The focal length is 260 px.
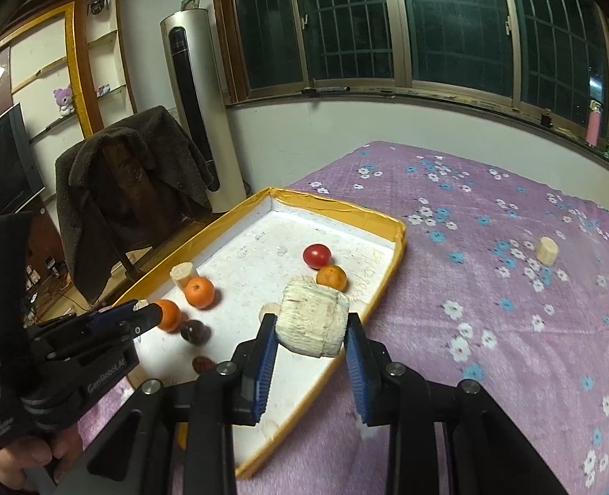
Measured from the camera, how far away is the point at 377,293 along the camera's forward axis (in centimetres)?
21.1

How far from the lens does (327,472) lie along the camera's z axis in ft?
0.423

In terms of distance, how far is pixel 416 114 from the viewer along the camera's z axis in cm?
105.5

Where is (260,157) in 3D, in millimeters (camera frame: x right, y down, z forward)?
(-344, -707, 1903)

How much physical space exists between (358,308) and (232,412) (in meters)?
0.202

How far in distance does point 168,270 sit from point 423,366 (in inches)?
11.59

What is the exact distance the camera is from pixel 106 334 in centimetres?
11.3

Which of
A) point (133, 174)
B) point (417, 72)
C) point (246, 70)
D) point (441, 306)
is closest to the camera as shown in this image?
point (441, 306)

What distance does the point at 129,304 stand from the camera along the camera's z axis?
0.572ft

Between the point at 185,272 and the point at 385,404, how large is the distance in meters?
0.259

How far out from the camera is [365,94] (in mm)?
1154

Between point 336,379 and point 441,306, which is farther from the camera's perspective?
point 441,306

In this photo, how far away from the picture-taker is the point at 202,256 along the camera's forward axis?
31.7 cm

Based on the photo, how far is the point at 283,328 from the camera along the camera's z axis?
0.102 meters

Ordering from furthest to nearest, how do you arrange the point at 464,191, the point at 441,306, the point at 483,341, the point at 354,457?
1. the point at 464,191
2. the point at 441,306
3. the point at 483,341
4. the point at 354,457

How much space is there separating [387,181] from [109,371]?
0.489 metres

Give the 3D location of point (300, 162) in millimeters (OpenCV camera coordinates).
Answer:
(-26, -587, 1693)

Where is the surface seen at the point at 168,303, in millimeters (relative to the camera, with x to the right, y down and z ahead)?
(-142, 58, 234)

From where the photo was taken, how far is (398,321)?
22.9 centimetres

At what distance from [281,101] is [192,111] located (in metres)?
0.613

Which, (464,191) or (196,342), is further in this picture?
(464,191)

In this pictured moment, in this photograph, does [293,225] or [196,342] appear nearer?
[196,342]

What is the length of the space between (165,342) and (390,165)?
51.4 centimetres
